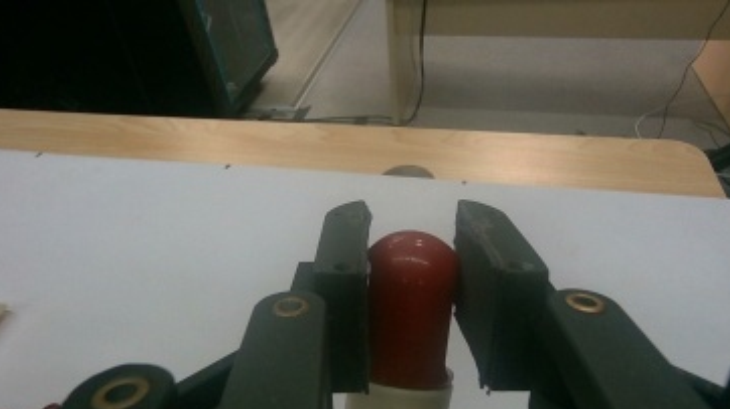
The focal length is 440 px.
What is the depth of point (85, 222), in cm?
33.7
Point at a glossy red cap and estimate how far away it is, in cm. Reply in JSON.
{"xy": [412, 258], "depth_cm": 9.1}
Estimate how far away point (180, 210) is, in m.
0.339
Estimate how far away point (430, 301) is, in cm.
9.2
